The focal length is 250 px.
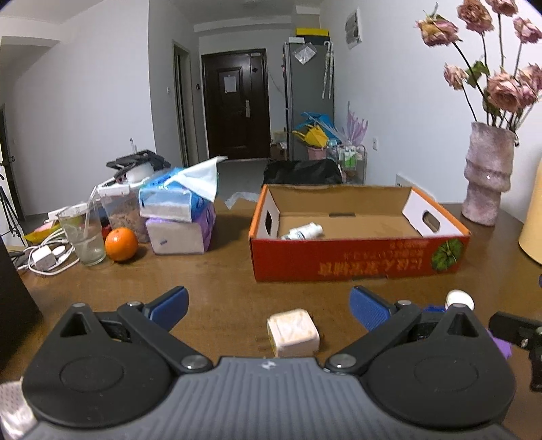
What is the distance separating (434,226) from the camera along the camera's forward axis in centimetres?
39.5

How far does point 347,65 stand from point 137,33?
219.1 cm

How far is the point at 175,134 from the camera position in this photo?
3.007 metres

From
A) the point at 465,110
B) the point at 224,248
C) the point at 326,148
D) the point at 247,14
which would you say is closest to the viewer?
the point at 224,248

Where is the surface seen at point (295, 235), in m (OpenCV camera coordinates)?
(0.040, 0.014, 0.403)

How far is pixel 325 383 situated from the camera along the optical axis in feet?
0.168

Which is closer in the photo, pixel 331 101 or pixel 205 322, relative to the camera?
pixel 205 322

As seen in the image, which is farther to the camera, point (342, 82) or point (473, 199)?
point (342, 82)

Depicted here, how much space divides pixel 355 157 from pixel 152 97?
2.088 meters

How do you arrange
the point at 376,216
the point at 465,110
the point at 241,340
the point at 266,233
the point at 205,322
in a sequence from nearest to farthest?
1. the point at 241,340
2. the point at 205,322
3. the point at 266,233
4. the point at 376,216
5. the point at 465,110

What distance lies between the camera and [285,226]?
49.7 cm

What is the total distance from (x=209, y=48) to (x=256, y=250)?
4747mm

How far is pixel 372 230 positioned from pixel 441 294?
0.670 ft

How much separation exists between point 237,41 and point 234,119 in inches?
59.67

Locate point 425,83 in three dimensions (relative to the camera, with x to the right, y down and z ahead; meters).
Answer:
(0.778, -0.712, 0.939)

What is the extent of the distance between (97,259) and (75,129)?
2867 mm

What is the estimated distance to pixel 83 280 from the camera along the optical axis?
350mm

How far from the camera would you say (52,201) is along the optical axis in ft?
8.122

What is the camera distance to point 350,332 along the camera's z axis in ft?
0.837

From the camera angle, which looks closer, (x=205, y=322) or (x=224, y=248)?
(x=205, y=322)

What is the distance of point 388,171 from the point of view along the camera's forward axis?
60.22 inches

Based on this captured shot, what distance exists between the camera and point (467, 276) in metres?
0.311

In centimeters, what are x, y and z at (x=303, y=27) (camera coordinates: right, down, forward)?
(47.4, -280.5, 274.3)
